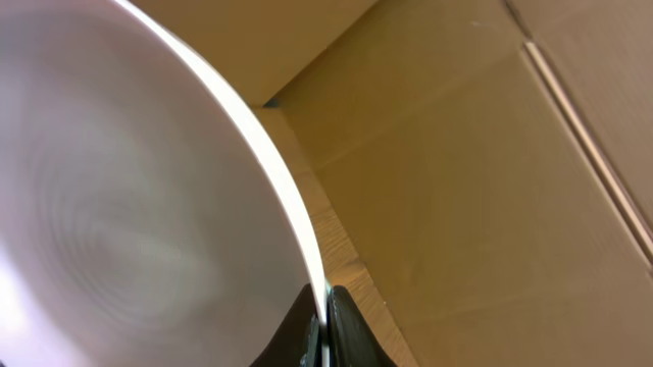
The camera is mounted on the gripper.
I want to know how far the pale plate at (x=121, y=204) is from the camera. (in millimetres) 135 mm
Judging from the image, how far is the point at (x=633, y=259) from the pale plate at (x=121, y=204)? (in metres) 0.608 m
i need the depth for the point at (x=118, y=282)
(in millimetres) 151 mm
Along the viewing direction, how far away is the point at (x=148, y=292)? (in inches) 5.8 in
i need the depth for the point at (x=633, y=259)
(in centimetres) 45.3 cm
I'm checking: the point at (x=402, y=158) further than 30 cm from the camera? yes
